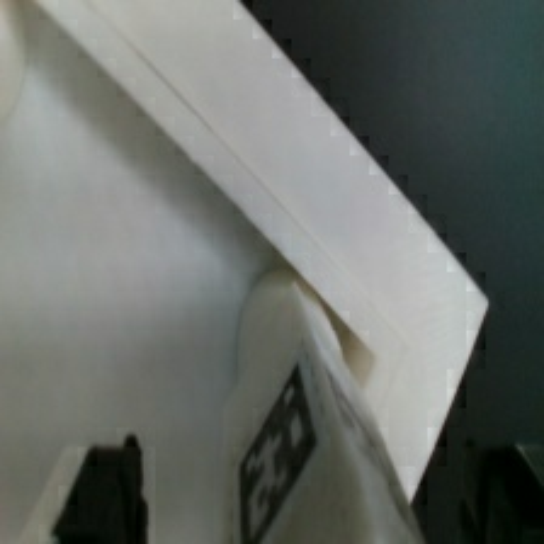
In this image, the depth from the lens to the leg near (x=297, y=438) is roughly 0.07m.
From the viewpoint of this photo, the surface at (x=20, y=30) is 0.11m away.
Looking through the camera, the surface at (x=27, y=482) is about 0.13m away.
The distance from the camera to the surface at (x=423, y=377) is 0.12m.
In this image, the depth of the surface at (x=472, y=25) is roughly 0.14m.
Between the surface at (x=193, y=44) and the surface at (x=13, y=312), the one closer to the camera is the surface at (x=193, y=44).
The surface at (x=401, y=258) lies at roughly 0.11m from the camera.
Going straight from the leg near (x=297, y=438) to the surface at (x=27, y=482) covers 0.11m.
